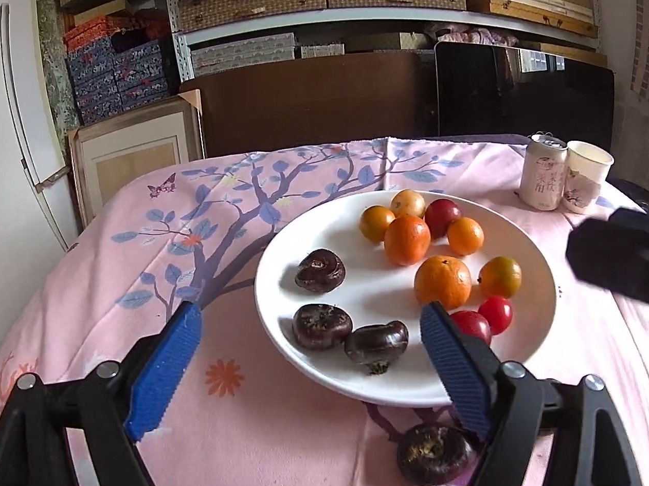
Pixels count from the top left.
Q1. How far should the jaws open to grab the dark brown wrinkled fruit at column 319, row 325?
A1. About 4.1cm.

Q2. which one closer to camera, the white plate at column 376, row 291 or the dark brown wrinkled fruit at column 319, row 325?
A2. The dark brown wrinkled fruit.

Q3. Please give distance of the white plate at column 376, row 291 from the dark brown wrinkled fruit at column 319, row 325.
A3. About 7.8cm.

